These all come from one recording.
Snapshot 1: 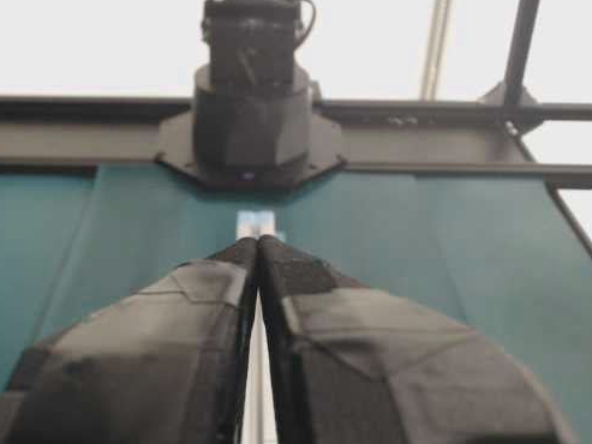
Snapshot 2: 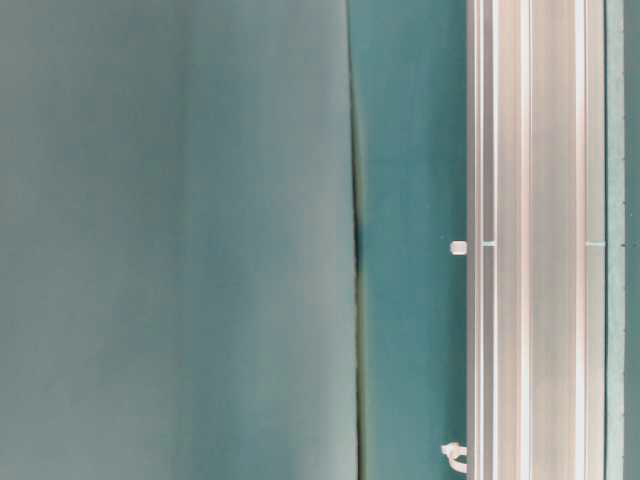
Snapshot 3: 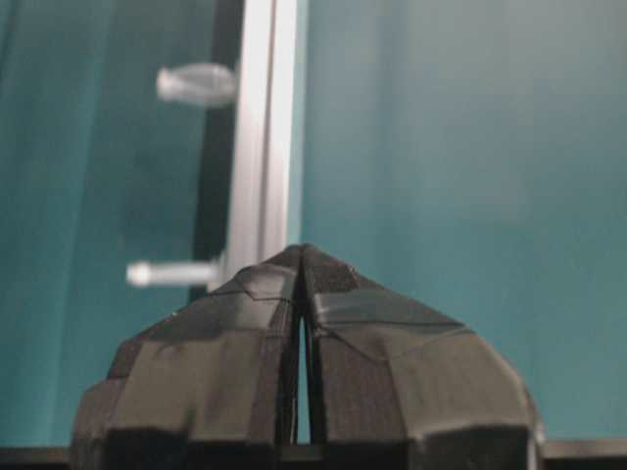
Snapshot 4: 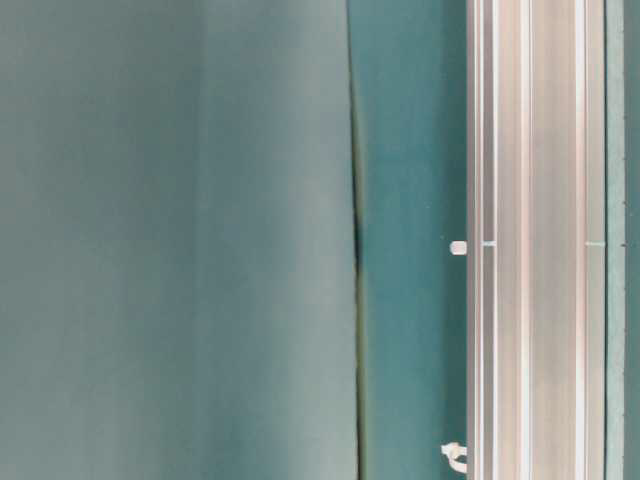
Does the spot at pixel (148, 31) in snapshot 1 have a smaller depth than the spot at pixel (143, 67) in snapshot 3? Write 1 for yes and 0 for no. 0
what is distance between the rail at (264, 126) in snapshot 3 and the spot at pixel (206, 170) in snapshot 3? 0.06 metres
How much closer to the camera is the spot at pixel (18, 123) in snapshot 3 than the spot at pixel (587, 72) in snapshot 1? 1.20 metres
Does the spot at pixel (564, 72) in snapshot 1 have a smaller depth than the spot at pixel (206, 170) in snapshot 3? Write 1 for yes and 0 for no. 0
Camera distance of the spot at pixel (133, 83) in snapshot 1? 1.49 metres
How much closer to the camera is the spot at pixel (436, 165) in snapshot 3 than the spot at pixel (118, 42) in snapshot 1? 1.05 metres
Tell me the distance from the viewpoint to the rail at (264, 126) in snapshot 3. 0.34 metres
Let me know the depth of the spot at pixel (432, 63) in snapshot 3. 0.43 metres
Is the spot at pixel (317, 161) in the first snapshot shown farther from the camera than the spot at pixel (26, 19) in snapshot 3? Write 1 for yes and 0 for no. 1
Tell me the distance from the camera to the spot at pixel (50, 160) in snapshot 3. 0.38 metres
